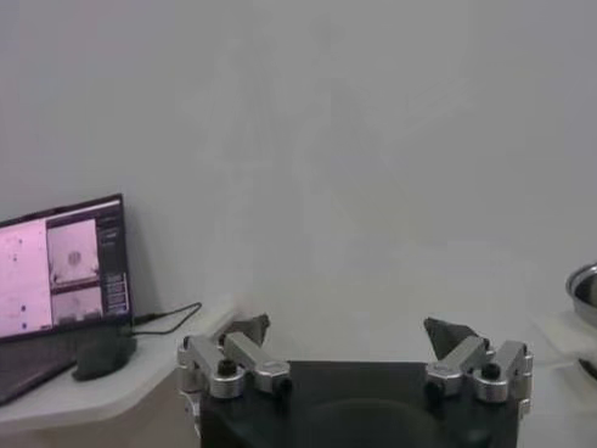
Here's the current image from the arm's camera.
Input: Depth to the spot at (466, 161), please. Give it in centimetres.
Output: 65.7
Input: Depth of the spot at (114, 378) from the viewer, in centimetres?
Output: 52.9
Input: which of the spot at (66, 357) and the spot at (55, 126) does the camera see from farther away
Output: spot at (55, 126)
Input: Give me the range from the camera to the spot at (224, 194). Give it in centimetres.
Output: 77.9
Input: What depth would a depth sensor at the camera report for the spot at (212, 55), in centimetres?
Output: 76.2
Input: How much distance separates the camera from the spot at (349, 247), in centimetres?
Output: 72.3
